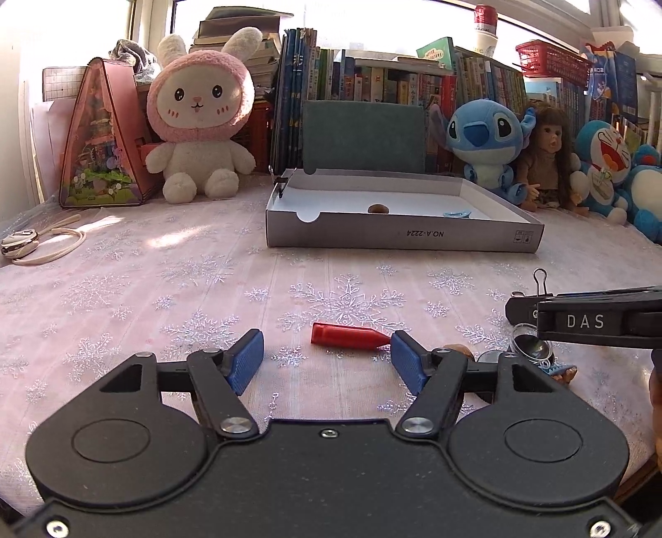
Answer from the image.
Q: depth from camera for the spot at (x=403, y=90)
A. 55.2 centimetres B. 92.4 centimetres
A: A. 55.2 centimetres
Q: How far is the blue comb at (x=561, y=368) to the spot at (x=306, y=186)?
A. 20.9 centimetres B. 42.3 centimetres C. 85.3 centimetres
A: B. 42.3 centimetres
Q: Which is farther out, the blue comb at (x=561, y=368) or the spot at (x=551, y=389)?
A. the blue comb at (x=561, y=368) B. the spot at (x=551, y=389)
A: A. the blue comb at (x=561, y=368)
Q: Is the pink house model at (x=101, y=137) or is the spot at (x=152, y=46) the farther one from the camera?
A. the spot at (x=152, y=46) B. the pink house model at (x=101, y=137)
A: A. the spot at (x=152, y=46)
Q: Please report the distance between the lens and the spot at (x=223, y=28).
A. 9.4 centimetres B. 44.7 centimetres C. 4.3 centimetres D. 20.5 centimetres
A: B. 44.7 centimetres
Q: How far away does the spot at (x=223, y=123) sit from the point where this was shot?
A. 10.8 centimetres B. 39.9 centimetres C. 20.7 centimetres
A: B. 39.9 centimetres
